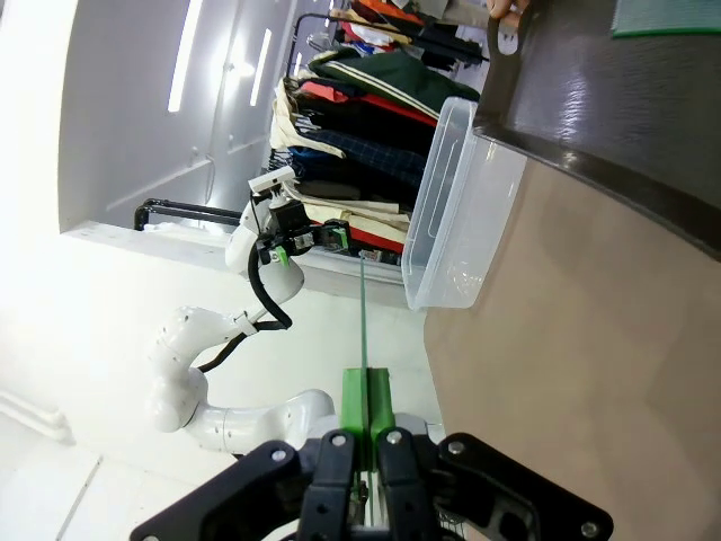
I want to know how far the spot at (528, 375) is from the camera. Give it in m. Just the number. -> 0.43
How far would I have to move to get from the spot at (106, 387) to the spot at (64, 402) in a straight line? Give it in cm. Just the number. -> 55
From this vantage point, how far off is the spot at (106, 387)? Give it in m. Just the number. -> 2.20
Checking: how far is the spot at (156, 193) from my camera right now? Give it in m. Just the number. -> 2.84
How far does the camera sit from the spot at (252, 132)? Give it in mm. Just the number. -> 5045
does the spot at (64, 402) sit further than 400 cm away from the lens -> No.
